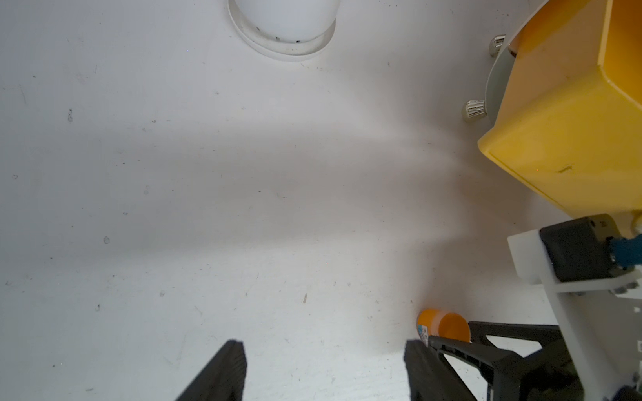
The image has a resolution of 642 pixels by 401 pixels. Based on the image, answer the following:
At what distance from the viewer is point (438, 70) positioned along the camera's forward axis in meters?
0.345

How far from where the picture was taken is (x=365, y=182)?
0.922 ft

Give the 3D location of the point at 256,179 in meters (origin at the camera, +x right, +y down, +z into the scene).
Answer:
(-0.062, -0.019, 0.256)

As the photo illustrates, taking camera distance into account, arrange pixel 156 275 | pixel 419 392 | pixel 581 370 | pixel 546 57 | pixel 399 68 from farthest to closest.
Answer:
pixel 399 68 > pixel 156 275 > pixel 546 57 > pixel 581 370 > pixel 419 392

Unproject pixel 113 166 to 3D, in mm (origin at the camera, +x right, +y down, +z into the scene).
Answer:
(-179, -27, 231)

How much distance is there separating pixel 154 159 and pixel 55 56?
12.7 cm

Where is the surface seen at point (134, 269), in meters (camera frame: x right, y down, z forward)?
(-0.150, 0.052, 0.216)

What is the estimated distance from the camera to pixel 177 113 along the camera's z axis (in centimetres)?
25.6

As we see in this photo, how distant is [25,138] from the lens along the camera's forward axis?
0.222 meters

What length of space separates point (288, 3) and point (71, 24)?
0.209m

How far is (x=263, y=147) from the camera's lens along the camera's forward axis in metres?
0.266

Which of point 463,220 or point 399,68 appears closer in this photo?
point 463,220

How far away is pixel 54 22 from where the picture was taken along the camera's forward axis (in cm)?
25.1

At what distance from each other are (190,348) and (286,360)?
0.077 m

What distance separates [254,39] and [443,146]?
0.790ft

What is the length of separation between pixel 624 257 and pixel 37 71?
43.9 cm

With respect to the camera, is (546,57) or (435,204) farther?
(435,204)

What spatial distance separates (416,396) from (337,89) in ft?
0.920

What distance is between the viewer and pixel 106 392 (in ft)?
0.637

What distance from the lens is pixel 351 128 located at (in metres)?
0.294

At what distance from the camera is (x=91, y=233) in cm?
21.6

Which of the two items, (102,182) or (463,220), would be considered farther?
(463,220)

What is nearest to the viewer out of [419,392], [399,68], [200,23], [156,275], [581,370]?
[419,392]
